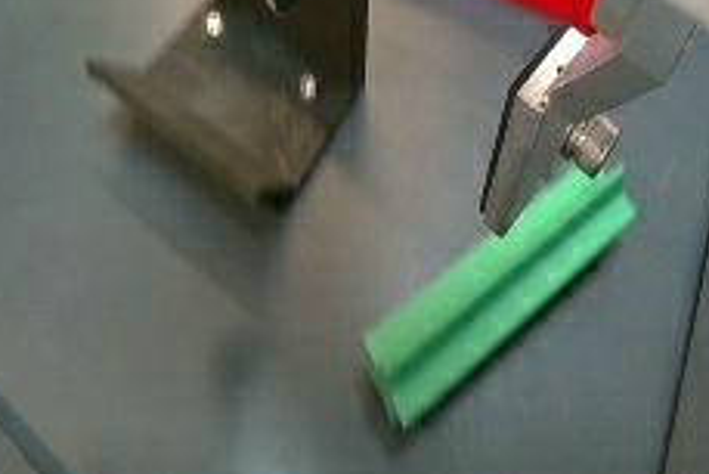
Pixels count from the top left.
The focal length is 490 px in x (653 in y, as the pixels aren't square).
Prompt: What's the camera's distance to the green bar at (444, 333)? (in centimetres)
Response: Approx. 21.6 centimetres.

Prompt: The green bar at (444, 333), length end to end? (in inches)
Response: Approx. 5.9 inches.

